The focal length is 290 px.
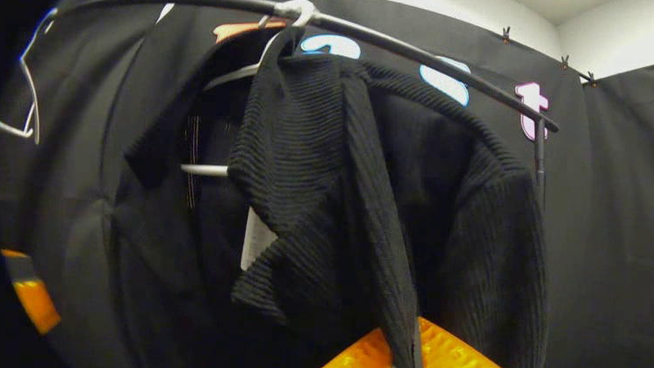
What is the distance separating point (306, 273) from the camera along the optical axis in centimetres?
12.1

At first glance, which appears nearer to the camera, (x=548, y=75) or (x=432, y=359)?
(x=432, y=359)

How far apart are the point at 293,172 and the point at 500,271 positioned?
11.8 cm

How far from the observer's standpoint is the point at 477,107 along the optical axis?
844 mm

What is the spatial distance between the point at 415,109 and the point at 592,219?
1.256m

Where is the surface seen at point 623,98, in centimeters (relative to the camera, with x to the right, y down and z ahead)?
(132.1, -48.1, 68.0)

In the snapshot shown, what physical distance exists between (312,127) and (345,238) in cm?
6.6

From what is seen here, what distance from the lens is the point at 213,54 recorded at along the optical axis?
19.2 centimetres

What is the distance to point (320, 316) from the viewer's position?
0.127 metres

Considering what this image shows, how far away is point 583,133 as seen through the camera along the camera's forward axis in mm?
848

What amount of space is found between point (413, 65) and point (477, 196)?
912 mm

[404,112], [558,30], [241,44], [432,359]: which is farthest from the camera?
[558,30]

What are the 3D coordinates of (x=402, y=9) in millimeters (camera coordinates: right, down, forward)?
(251, -812, 910)

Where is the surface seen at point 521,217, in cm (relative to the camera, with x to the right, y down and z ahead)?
(9.4, 1.9, 11.3)

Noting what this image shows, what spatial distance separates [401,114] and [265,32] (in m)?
0.161

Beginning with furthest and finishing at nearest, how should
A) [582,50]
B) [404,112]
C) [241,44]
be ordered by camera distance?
1. [582,50]
2. [241,44]
3. [404,112]

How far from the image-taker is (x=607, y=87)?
0.773 m

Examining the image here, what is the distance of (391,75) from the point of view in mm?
146

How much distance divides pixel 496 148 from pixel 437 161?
0.034 meters

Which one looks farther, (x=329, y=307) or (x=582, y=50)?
(x=582, y=50)

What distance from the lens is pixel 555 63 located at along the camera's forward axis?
0.900 meters

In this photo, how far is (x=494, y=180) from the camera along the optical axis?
0.401 ft

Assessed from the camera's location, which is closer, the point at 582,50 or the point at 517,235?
the point at 517,235
